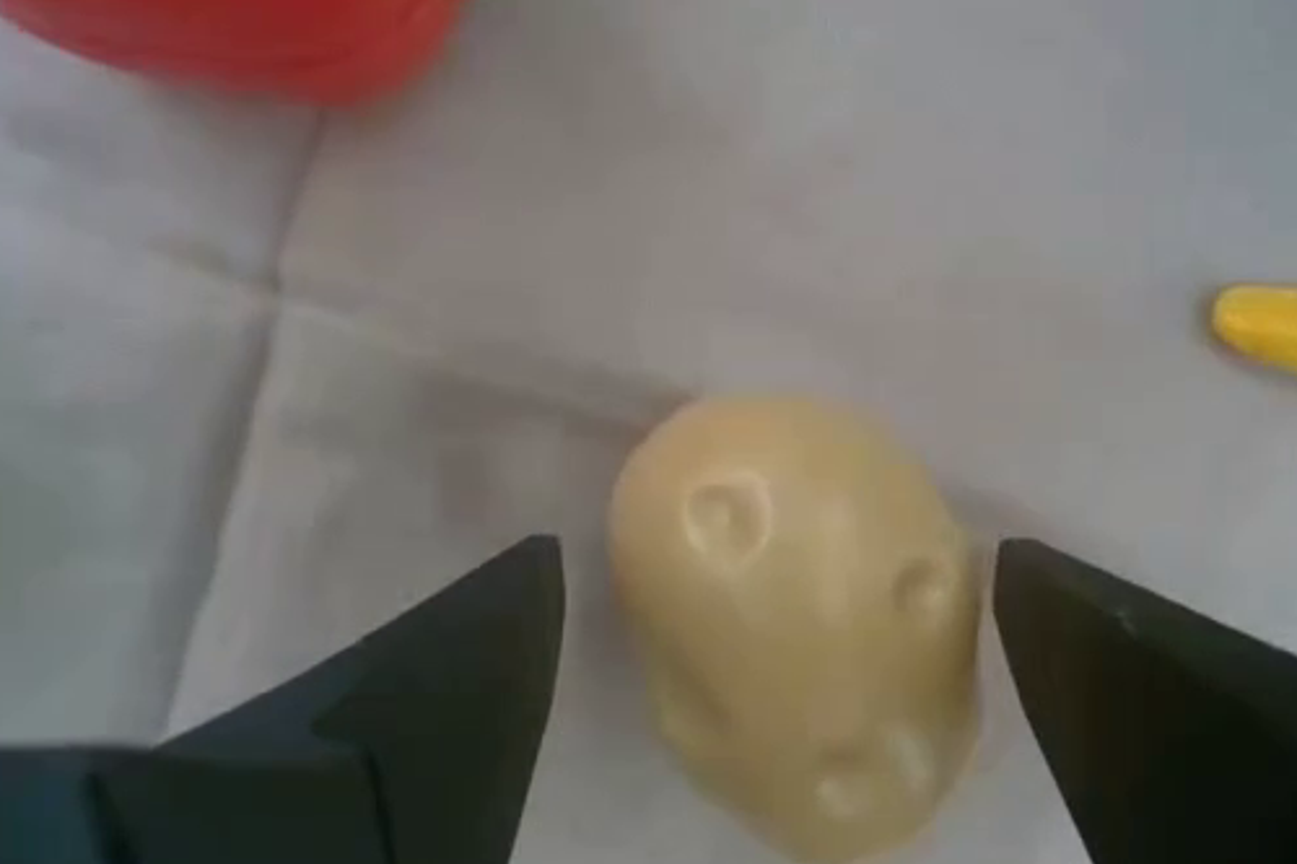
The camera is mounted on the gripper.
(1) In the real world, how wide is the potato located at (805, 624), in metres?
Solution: about 0.042 metres
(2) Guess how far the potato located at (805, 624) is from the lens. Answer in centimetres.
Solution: about 9.5 centimetres
